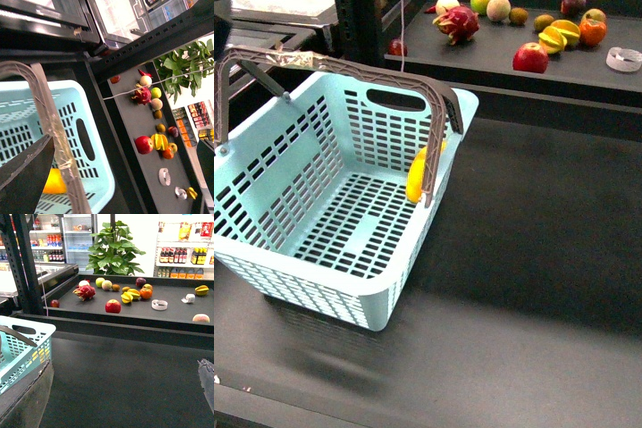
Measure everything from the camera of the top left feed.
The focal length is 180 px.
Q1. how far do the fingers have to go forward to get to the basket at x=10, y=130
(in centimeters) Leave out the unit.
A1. 29.1

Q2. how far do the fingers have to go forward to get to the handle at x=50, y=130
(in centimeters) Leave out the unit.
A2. 7.4

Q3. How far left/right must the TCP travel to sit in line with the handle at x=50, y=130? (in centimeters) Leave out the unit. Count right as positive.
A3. -7.1

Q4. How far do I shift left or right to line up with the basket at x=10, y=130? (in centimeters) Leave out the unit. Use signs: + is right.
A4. -26.4

